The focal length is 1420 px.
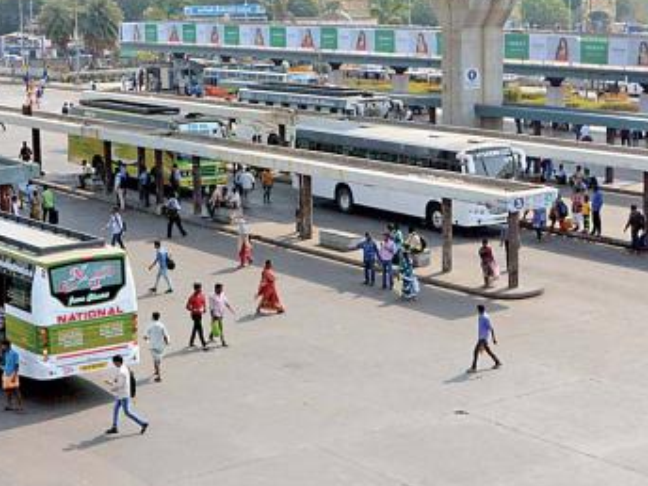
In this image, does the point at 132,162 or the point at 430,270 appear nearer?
the point at 430,270

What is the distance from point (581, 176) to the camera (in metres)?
44.6

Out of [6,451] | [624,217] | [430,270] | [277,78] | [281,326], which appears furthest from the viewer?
[277,78]

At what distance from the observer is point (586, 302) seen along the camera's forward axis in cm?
3158

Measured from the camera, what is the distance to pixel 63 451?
2157cm

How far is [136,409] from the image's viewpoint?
23.8m

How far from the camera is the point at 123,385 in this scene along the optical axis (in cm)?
2237

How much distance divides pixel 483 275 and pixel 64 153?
32557 millimetres

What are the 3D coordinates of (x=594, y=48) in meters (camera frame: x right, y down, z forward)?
(12.30, -8.92, 66.31)

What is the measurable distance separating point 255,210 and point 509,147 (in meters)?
8.70

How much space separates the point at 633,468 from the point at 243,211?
81.2 feet

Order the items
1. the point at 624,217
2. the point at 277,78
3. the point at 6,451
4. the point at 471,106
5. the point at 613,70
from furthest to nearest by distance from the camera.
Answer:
the point at 277,78 > the point at 613,70 > the point at 471,106 > the point at 624,217 > the point at 6,451

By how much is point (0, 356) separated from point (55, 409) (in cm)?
179

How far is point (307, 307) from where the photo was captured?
3130 cm

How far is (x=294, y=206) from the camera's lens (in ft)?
150

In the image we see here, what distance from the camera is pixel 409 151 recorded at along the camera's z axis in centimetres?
4159

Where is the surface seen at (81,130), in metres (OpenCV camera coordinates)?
(-7.86, -3.64, 45.83)

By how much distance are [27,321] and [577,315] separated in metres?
12.1

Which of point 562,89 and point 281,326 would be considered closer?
point 281,326

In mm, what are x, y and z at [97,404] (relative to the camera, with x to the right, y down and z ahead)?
(-3877, 2759, 24202)

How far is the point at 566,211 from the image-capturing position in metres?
38.9

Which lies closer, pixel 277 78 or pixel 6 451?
pixel 6 451

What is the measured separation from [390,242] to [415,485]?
530 inches
